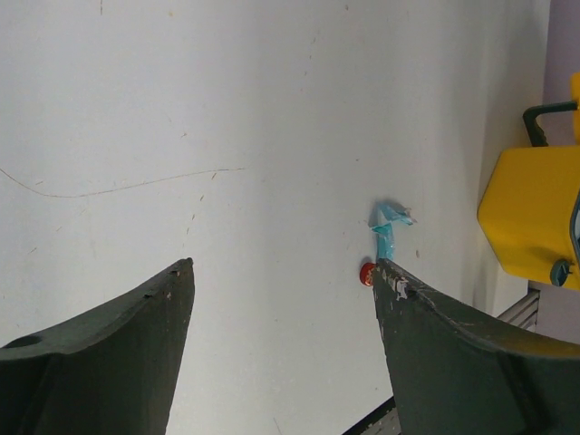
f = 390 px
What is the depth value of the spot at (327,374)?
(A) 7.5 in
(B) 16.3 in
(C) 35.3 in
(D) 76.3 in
B
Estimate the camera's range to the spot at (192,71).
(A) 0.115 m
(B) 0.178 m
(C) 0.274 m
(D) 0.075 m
C
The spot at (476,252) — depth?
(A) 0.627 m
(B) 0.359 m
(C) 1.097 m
A
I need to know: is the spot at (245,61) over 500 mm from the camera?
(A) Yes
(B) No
B
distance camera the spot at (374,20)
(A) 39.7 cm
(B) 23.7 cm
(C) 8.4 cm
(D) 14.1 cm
A
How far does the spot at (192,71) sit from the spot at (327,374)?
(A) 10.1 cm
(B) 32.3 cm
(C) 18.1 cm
B
